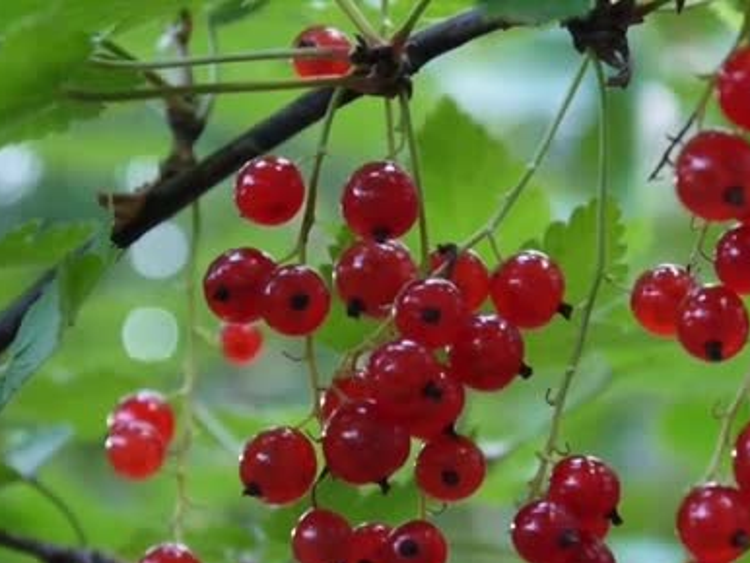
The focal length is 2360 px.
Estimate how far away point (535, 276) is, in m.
0.249
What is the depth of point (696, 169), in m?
0.229
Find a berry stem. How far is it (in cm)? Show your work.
Position in the image: (591, 290)
Opposite edges: (541, 492), (599, 61)
Size in pixels = sqrt((599 - 541)**2 + (492 - 61)**2) = 435 px
True size ~ 4.5 cm
Distance = focal length * true size / size in pixels = 2360 * 4.5 / 435 = 24.4 cm
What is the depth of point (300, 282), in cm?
24.3
